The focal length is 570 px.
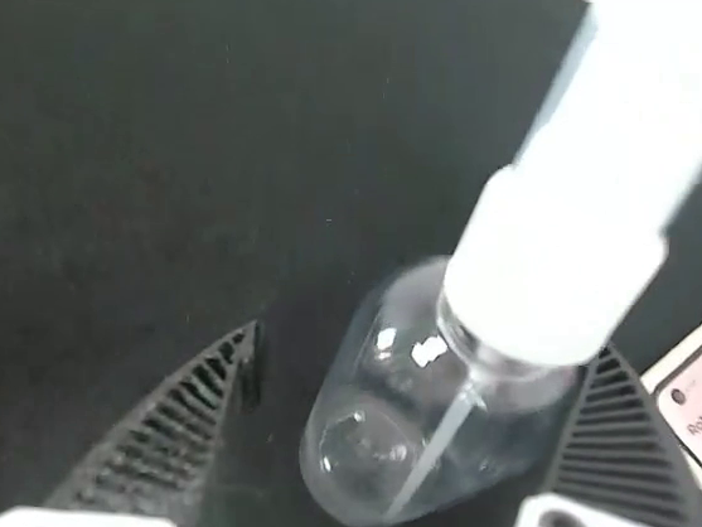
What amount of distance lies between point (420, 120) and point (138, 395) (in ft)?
0.48

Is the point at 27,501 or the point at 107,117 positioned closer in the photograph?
the point at 27,501

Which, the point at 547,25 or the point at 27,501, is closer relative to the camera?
the point at 27,501

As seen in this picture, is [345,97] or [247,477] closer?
[247,477]

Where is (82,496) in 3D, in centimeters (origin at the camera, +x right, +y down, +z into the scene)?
(-4.0, 3.4, 8.4)

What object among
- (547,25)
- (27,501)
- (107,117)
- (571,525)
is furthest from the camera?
(547,25)

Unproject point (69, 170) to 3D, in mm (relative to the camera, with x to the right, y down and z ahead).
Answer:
(-95, -31, 191)

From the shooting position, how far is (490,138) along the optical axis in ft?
0.80

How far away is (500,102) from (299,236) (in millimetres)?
122

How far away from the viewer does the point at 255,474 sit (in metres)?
0.16

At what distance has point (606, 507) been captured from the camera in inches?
3.26

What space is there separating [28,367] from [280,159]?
105mm

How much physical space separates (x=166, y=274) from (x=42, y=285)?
0.121 feet

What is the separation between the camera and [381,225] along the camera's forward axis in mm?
201

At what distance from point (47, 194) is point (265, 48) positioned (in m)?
0.10

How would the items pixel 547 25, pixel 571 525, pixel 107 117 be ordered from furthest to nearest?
pixel 547 25
pixel 107 117
pixel 571 525

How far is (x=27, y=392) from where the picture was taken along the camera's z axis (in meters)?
0.16

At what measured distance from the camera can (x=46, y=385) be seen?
0.16 m

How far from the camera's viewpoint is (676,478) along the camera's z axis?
8.7 cm

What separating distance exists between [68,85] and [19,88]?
0.056ft

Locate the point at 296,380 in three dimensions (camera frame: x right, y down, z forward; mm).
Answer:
(-16, 35, 170)

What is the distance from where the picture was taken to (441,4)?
0.895ft

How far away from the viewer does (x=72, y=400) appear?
158 millimetres
